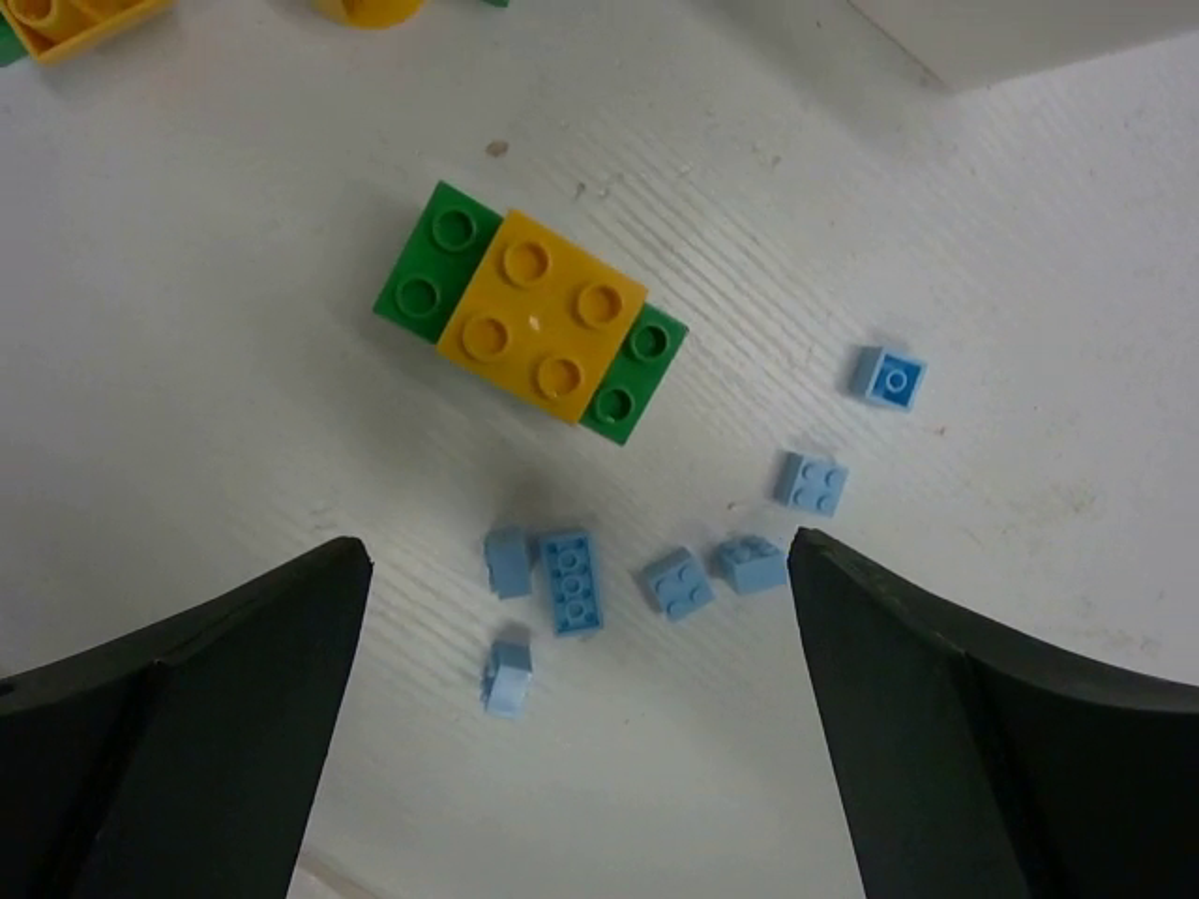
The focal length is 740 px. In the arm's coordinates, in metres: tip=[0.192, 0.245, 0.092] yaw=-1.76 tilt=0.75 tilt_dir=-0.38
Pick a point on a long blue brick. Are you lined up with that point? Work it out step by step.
Long blue brick: pixel (568, 577)
Going straight down, the gripper lands at: (543, 487)
Offset right in the image ≈ 0.006 m
Offset up in the image ≈ -0.027 m
Image right, in the arm's axes = (cos(yaw), sin(yaw)) = (cos(-1.76), sin(-1.76)) = (-0.188, -0.982)
Image up, in the arm's axes = (-sin(yaw), cos(yaw)) = (0.982, -0.188)
Move = offset right · image right + offset up · image up = 0.006 · (-0.188, -0.982) + (-0.027) · (0.982, -0.188) = (-0.028, -0.001) m
Target = tip + move = (0.192, 0.245) + (-0.028, -0.001) = (0.164, 0.244) m
Length of the move = √((-0.028)² + (-0.001)²) = 0.028 m
Lined up (within 0.02 m)? 0.028 ≥ 0.02, so no
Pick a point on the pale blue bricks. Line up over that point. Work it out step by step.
Pale blue bricks: pixel (673, 583)
Going straight down, the gripper lands at: (543, 487)
Offset right in the image ≈ 0.037 m
Offset up in the image ≈ -0.030 m
Image right, in the arm's axes = (cos(yaw), sin(yaw)) = (cos(-1.76), sin(-1.76)) = (-0.188, -0.982)
Image up, in the arm's axes = (-sin(yaw), cos(yaw)) = (0.982, -0.188)
Move = offset right · image right + offset up · image up = 0.037 · (-0.188, -0.982) + (-0.030) · (0.982, -0.188) = (-0.036, -0.031) m
Target = tip + move = (0.192, 0.245) + (-0.036, -0.031) = (0.156, 0.214) m
Length of the move = √((-0.036)² + (-0.031)²) = 0.048 m
Lined up to begin with (within 0.02 m)? 0.048 ≥ 0.02, so no
